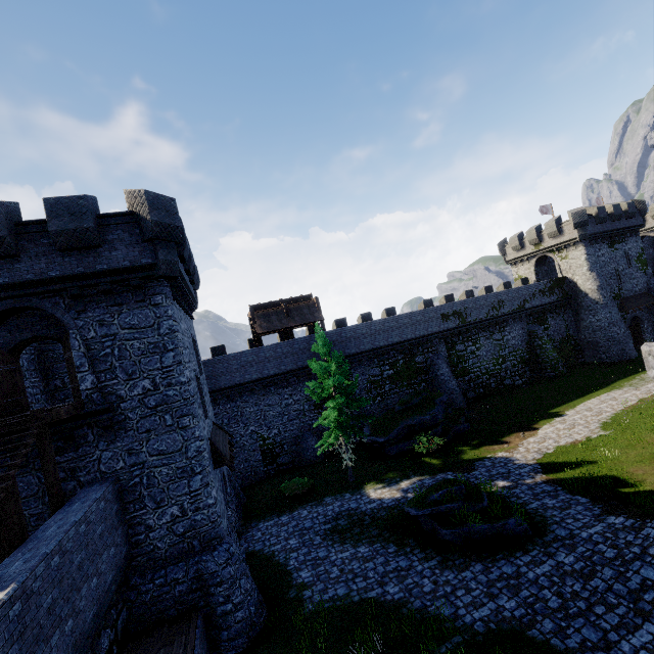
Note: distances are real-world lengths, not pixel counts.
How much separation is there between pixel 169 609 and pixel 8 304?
40.1 ft

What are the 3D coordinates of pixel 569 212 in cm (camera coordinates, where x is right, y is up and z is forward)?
(2693, 1276, 3628)

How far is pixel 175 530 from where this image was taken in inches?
491

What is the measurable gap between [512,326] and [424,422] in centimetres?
1842

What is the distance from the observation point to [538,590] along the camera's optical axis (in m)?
10.7

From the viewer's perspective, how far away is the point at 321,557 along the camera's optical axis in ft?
49.4

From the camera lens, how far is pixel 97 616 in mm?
9000

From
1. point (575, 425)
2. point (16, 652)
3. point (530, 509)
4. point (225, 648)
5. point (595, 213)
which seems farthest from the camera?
point (595, 213)

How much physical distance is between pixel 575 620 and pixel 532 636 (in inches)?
53.9

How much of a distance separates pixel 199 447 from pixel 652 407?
1110 inches

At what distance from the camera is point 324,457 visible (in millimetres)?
28344

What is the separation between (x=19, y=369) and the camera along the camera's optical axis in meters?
12.5

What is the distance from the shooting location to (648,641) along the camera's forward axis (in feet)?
28.2

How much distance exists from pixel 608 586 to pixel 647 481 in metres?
7.32

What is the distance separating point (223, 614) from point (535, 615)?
1036 centimetres

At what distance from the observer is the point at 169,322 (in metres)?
13.1

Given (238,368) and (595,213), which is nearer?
(238,368)

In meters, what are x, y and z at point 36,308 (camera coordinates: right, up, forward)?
(-10.60, 0.69, 11.92)

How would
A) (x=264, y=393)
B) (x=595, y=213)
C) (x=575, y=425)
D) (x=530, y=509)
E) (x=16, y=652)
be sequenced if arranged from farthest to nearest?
1. (x=595, y=213)
2. (x=264, y=393)
3. (x=575, y=425)
4. (x=530, y=509)
5. (x=16, y=652)

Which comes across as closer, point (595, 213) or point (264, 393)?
point (264, 393)

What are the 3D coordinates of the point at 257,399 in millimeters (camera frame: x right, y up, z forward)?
(-5873, -6045, 27438)

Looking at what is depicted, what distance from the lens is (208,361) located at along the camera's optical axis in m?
26.1

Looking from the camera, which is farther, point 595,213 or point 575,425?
point 595,213
